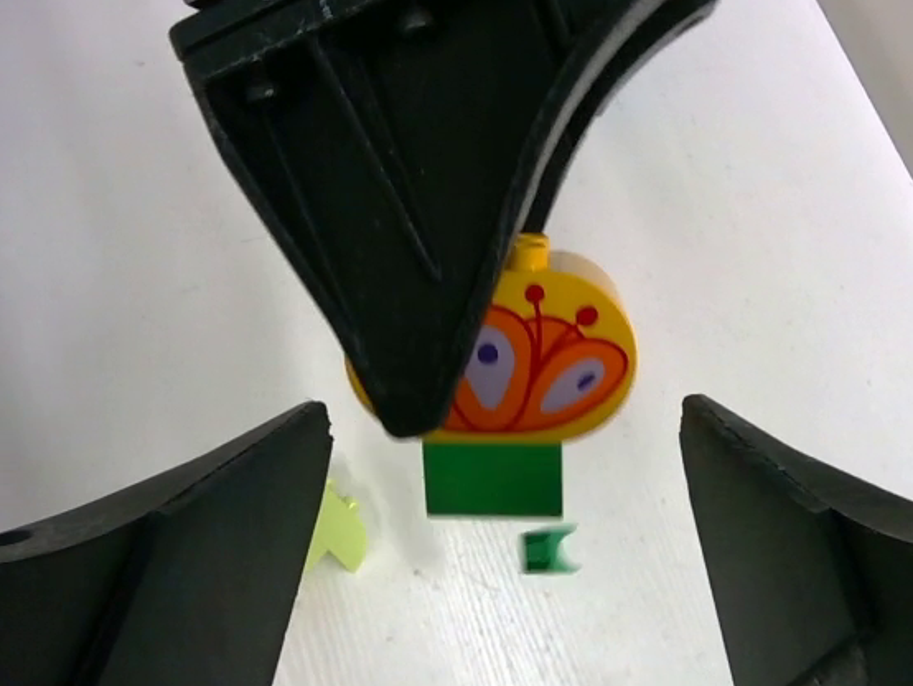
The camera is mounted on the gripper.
<question>In a coordinate system for this image where y increases upward, would the green brick at (x=485, y=480) get a lower y value than the pale yellow-and-orange lego at (x=551, y=365)?</question>
<answer>yes</answer>
<question>If the picture were mirrored top-to-bottom, would the pale yellow-and-orange lego at (x=551, y=365) then sit nearer the bottom edge than the green brick at (x=485, y=480)?</question>
<answer>yes</answer>
